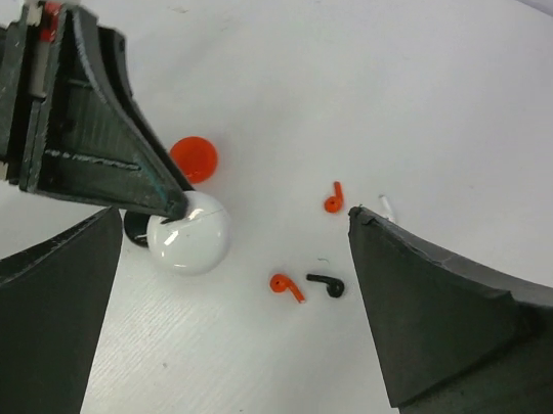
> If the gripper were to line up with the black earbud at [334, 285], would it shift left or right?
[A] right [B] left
[A] right
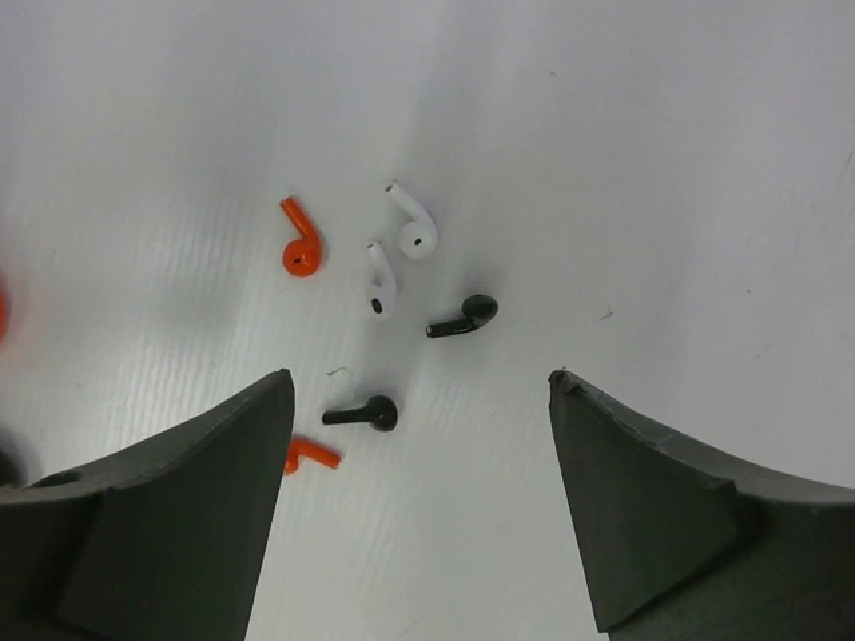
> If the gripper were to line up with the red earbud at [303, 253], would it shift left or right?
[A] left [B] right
[A] left
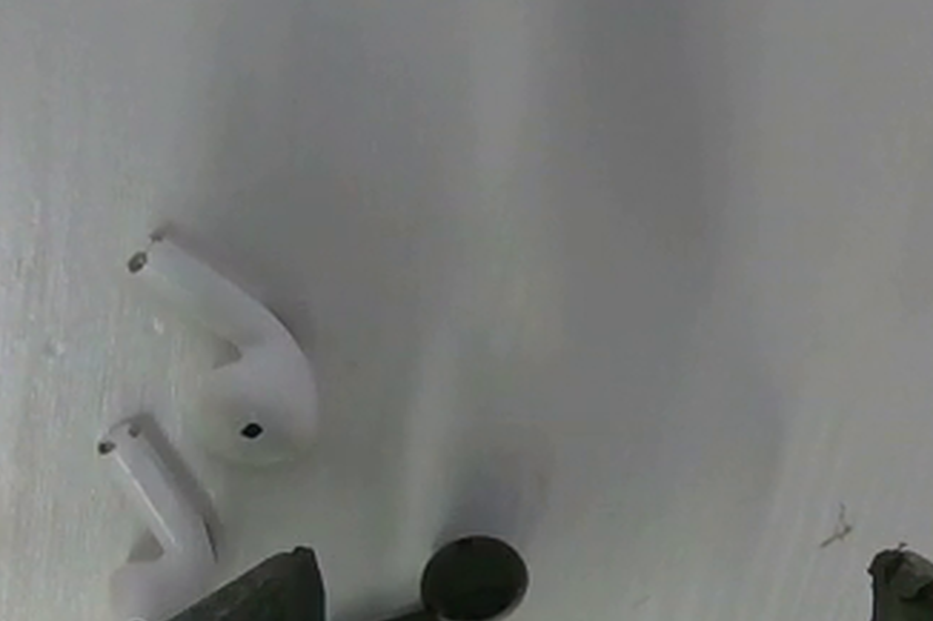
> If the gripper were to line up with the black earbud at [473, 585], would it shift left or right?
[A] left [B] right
[A] left
